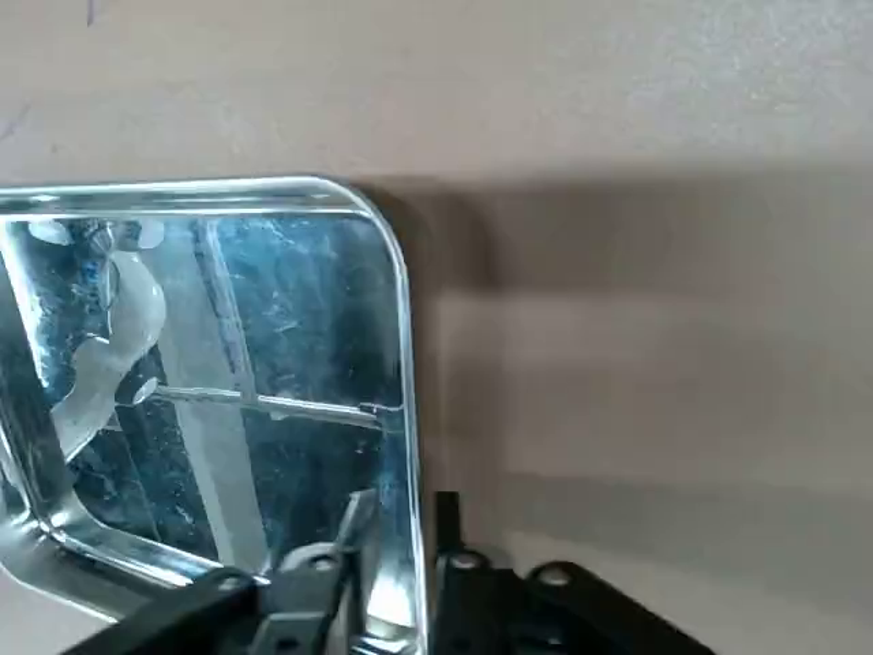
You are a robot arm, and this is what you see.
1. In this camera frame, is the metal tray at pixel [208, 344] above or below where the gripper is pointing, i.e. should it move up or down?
Up
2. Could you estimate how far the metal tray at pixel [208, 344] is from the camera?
19.6 centimetres
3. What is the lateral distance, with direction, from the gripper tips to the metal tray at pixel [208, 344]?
7.7 centimetres to the left
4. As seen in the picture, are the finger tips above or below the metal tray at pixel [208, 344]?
Below
